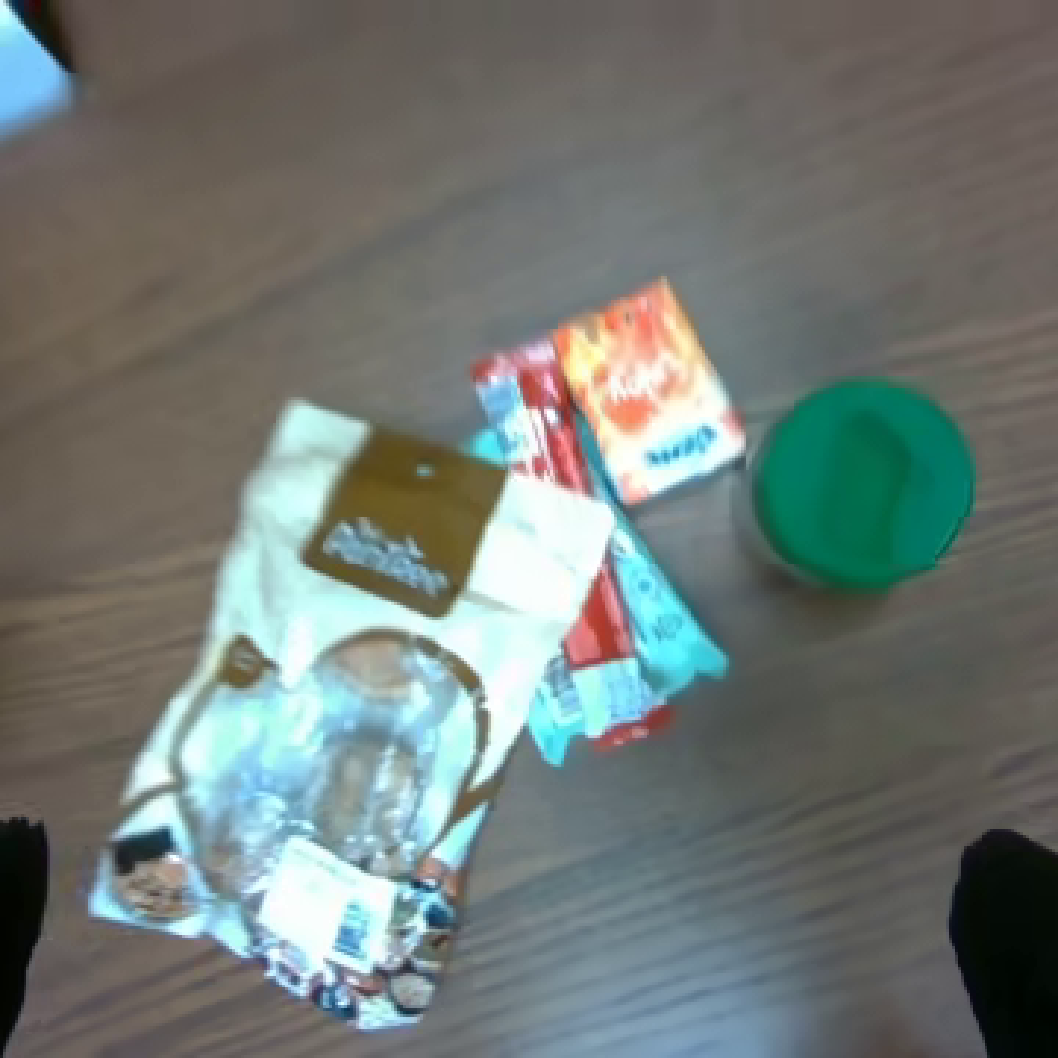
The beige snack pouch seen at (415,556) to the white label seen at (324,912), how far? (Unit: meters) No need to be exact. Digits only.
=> 0.14
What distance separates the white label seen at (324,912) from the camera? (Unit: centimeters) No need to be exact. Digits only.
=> 37
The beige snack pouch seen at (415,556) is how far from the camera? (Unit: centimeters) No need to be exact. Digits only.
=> 37
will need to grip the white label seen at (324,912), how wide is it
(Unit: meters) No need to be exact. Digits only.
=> 0.05
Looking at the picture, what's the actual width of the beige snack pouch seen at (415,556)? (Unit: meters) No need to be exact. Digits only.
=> 0.14
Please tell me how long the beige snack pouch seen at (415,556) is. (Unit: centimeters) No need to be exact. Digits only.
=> 22
